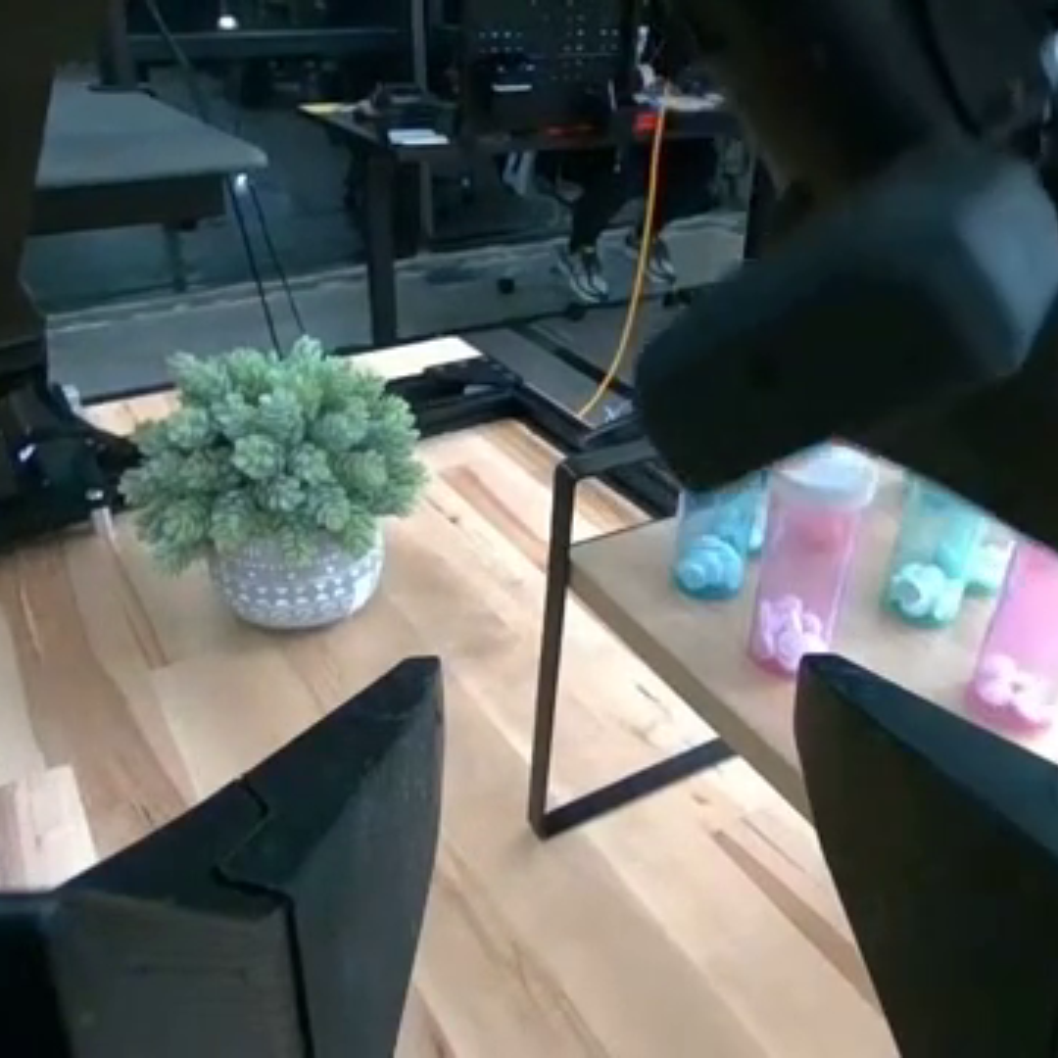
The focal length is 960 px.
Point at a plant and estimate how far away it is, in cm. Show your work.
Position in the image: (268, 456)
Edges: (131, 471), (417, 437)
Apparent size = √((417 - 131)² + (471 - 437)²) = 288 px
Real size ≈ 14.3 cm
Distance = focal length × real size / apparent size = 960 × 14.3 / 288 = 47.7 cm
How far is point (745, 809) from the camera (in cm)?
41.5
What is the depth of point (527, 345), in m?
3.176
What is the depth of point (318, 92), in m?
3.474
